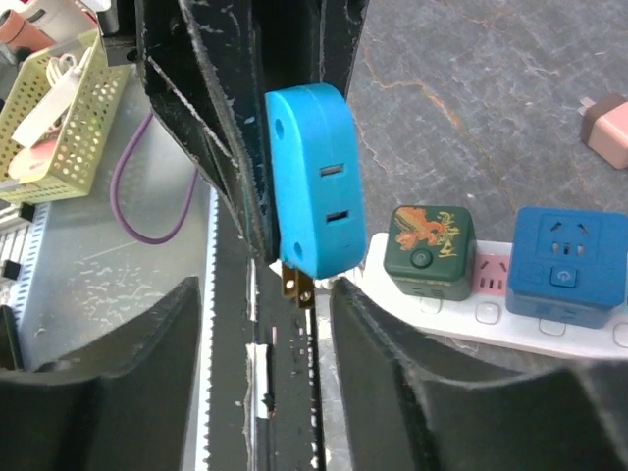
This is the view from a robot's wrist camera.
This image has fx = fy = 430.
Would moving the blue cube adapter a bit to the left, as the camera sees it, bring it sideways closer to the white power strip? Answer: no
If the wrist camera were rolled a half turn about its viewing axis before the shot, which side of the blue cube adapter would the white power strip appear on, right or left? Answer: left
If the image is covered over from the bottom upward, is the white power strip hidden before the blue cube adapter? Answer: yes
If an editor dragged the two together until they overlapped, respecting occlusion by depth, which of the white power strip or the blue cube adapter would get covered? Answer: the white power strip
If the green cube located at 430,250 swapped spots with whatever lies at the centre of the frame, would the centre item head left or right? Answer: right
